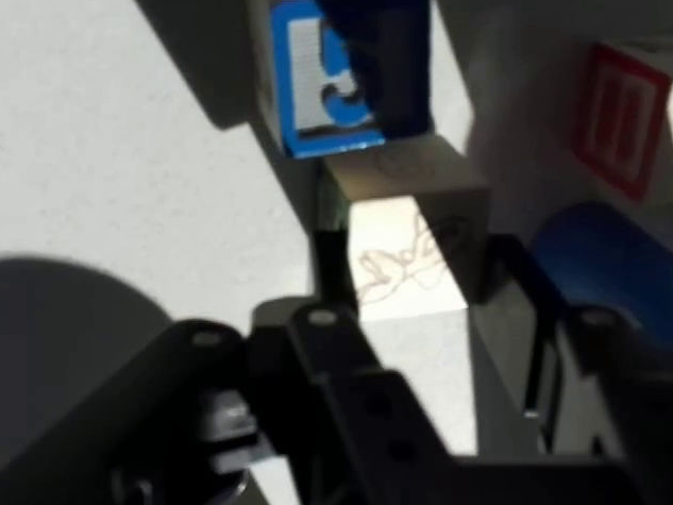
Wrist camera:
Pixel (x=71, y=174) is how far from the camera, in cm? Roughly 16.6 centimeters from the viewpoint.
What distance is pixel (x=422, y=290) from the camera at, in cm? About 16.5 centimeters.
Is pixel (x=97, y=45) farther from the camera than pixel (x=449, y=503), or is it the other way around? Pixel (x=97, y=45) is further away.
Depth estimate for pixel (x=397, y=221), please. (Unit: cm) Somewhere near 15.5 centimeters.
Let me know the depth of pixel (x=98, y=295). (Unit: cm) Roughly 18.3 centimeters.
